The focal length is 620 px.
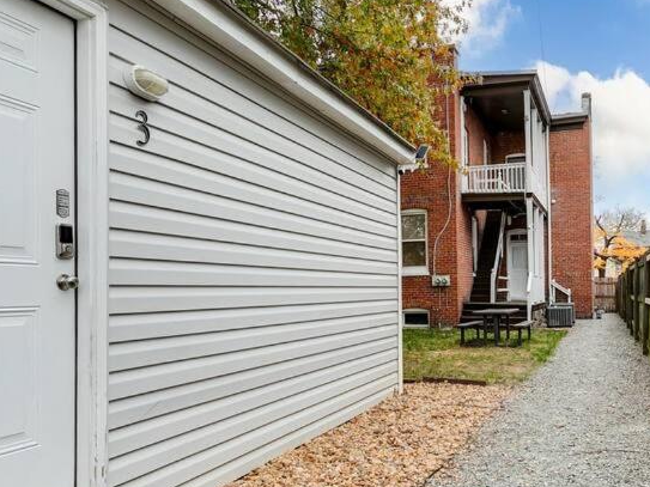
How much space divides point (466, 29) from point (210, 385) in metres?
8.95

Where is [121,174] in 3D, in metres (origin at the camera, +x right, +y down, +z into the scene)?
(-0.96, -0.32, 3.02)

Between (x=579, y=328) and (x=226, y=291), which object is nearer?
(x=226, y=291)

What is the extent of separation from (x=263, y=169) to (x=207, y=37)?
0.92 metres

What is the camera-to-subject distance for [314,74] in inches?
181

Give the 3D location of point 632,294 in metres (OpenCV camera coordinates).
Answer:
(6.31, 1.06, 12.39)

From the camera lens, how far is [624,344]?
1125cm

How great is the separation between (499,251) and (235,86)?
12313mm

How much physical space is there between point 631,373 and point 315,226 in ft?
16.8

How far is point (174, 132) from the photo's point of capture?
133 inches

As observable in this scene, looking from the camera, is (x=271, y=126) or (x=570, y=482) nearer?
(x=570, y=482)

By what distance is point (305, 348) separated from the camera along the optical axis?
481 centimetres

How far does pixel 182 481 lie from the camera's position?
3.31 m

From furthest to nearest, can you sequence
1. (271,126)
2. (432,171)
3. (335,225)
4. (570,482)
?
(432,171) → (335,225) → (271,126) → (570,482)

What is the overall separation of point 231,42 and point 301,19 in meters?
6.18

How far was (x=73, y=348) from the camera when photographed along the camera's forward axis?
2.73m

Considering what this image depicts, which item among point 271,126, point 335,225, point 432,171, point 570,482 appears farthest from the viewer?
point 432,171

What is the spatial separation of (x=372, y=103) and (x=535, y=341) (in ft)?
18.3

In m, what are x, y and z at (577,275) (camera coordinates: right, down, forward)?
(8.01, 1.03, 19.27)

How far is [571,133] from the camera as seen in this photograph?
67.3 ft

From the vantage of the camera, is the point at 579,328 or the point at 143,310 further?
the point at 579,328

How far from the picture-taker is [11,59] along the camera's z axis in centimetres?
256

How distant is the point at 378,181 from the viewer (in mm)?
6453
